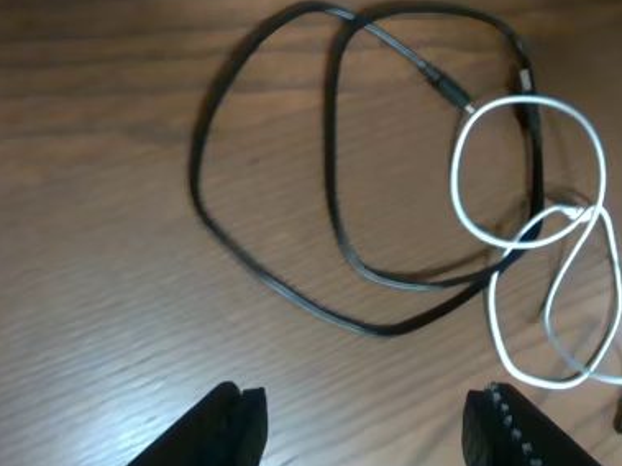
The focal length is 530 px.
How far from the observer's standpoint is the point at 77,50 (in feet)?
0.722

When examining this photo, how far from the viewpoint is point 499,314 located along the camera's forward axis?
0.303 meters

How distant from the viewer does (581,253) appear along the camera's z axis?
1.081 feet

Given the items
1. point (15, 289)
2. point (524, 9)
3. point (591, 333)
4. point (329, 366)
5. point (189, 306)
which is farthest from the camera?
point (591, 333)

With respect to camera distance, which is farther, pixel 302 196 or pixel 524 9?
pixel 524 9

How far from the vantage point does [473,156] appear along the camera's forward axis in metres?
0.295

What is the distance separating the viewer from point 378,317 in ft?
0.895

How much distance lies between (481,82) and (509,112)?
0.085ft

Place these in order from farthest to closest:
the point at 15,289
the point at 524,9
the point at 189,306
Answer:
the point at 524,9 > the point at 189,306 > the point at 15,289

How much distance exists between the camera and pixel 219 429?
0.083 m

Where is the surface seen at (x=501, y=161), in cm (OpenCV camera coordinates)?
(11.2, -4.2, 30.2)

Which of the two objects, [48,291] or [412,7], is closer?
[48,291]

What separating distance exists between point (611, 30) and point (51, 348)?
1.226ft

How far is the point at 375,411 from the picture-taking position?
27.3 centimetres

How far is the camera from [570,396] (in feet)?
1.073

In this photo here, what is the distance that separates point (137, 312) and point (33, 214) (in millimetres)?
55

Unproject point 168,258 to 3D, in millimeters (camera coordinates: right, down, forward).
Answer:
(-60, 11, 234)

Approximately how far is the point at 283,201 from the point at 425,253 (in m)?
0.085

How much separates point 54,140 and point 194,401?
0.399 feet

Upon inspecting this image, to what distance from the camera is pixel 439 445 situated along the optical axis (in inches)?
11.35

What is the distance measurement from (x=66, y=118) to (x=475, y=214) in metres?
0.206

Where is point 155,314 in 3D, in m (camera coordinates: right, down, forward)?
(-0.065, 0.034, 0.232)

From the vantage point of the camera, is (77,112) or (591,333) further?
(591,333)
